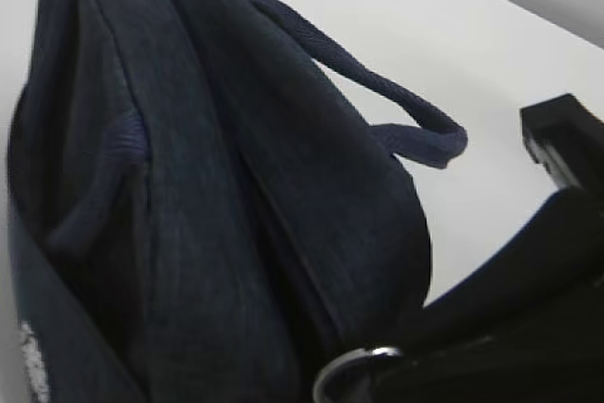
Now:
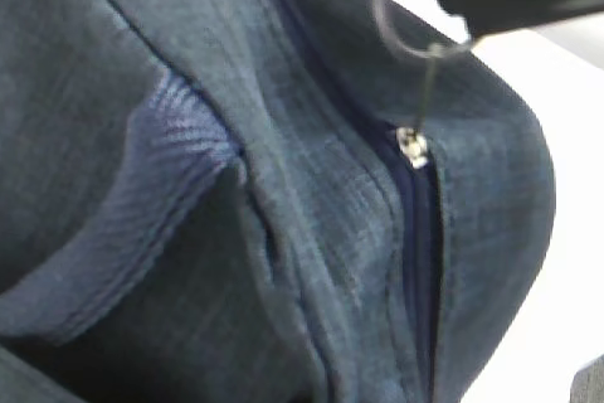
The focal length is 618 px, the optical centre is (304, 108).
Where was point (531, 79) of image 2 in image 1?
out of view
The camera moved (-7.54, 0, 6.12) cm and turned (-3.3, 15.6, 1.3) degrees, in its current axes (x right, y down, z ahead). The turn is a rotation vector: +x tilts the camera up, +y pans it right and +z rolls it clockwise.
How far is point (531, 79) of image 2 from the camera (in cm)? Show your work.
Same point in image 1: out of view, so can't triangulate
Depth by eye ~ 61.8 cm
